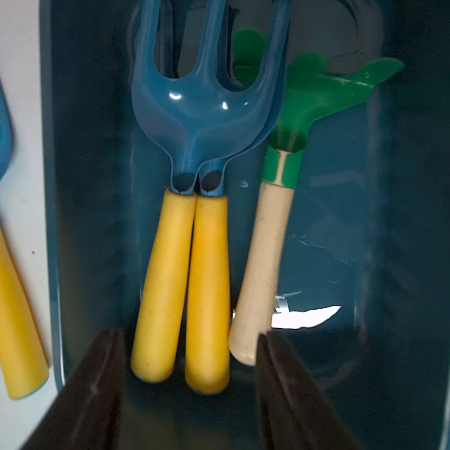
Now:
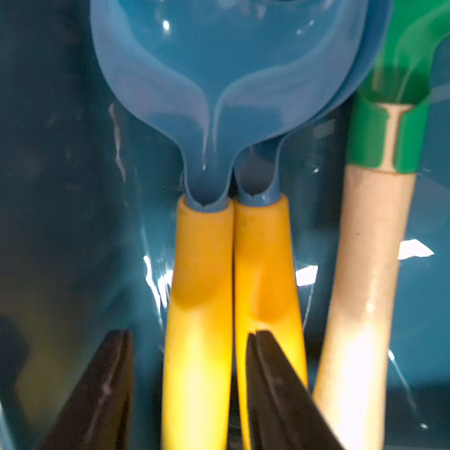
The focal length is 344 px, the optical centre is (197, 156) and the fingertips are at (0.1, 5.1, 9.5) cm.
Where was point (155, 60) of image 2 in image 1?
[163, 109]
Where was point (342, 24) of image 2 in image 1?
[260, 105]
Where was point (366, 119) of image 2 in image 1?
[270, 157]
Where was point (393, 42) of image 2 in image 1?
[290, 119]
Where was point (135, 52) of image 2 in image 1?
[154, 107]
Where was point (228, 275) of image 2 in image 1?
[189, 238]
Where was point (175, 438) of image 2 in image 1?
[145, 345]
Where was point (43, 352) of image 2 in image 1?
[67, 280]
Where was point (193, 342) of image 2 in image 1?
[164, 276]
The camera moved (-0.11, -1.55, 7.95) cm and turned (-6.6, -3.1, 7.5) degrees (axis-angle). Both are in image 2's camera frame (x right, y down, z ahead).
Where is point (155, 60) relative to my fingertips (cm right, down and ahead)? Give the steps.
Match in image 1: (163, 109)
Lens distortion: small
Corrected for the turn = (163, 109) rotated by (6.6, 3.1, -7.5) degrees = (173, 72)
Disparity in x = 173 - 155 = 18 px
Pixels from centre = 173 - 197 = -24 px
Depth = (focal length * move right - pixels from centre * move ahead) / disparity = (344 * (-0.11) - (-24) * 7.95) / 18 = (-37.84 - (-190.8)) / 18 = 152.96 / 18 = 8.5 cm
Right of the camera: about -1.0 cm
Down from the camera: about -2.2 cm
From the fingertips = (right, down, depth) - fingertips = (-1.0, -2.2, 8.5) - (0.1, 5.1, 9.5) = (-1.1, -7.3, -1.0) cm
Would the fingertips close on that exact spot? no
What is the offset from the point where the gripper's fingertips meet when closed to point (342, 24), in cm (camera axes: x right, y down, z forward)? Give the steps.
Match in image 1: (260, 105)
Lens distortion: small
Corrected for the turn = (260, 105) rotated by (6.6, 3.1, -7.5) degrees = (271, 53)
Disparity in x = 271 - 342 = -71 px
Pixels from centre = 271 - 197 = 74 px
Depth = (focal length * move right - pixels from centre * move ahead) / disparity = (344 * (-0.11) - 74 * 7.95) / (-71) = (-37.84 - 588.3) / (-71) = -626.14 / (-71) = 8.8 cm
Right of the camera: about 3.7 cm
Down from the camera: about -3.1 cm
From the fingertips = (right, down, depth) - fingertips = (3.7, -3.1, 8.8) - (0.1, 5.1, 9.5) = (3.6, -8.2, -0.7) cm
Would the fingertips close on that exact spot? no
